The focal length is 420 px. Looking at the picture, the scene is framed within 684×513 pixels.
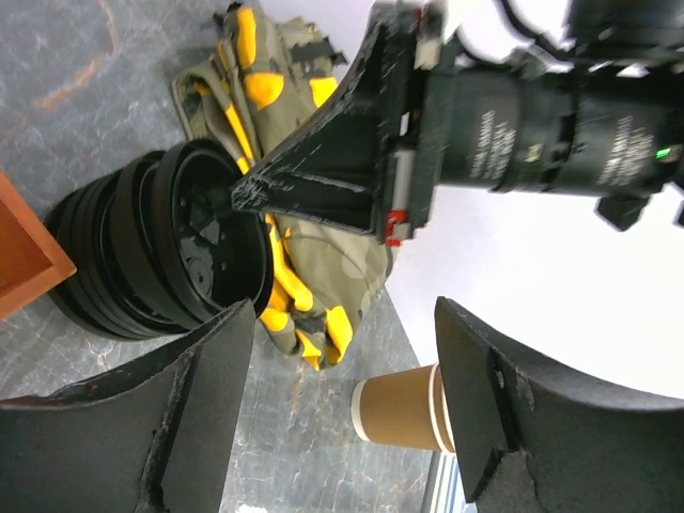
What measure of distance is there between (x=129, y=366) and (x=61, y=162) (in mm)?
193

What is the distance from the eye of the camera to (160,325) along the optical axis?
7.61 inches

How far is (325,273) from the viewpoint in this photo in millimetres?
385

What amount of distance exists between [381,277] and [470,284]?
0.178 m

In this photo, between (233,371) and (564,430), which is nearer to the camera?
(564,430)

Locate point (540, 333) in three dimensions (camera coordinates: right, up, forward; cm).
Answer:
(26.5, -10.5, 57.6)

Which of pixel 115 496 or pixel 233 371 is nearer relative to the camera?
pixel 115 496

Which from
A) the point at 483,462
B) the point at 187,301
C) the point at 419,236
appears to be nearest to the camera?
the point at 483,462

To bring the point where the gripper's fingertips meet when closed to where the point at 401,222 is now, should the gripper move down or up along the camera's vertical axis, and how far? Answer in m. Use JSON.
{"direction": "up", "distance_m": 0.035}

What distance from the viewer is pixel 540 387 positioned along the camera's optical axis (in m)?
0.074

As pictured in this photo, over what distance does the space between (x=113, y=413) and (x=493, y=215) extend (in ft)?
1.678

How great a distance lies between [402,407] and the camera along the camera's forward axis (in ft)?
1.282

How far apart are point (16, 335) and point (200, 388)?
0.510 ft

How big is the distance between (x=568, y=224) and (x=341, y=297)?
296 millimetres

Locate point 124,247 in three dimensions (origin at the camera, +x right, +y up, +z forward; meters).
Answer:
(-0.093, 0.004, 0.174)

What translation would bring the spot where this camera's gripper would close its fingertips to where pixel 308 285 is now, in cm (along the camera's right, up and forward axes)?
(-3.3, -0.6, 21.5)

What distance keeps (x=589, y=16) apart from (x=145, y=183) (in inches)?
7.72

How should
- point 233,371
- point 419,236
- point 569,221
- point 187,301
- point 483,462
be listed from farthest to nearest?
point 419,236
point 569,221
point 187,301
point 233,371
point 483,462

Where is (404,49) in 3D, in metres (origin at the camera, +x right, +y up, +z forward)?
(0.022, 0.081, 0.162)

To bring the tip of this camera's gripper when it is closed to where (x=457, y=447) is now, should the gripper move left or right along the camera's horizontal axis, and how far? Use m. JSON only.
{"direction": "right", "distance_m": 0.035}

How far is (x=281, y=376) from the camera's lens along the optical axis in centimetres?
34.6

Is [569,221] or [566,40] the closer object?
[566,40]

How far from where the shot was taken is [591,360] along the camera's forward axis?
0.566 m

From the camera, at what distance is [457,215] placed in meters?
0.534

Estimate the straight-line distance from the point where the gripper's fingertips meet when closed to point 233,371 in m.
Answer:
0.044

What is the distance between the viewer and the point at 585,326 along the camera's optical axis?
0.546 m

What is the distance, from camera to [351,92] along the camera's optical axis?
17.8 cm
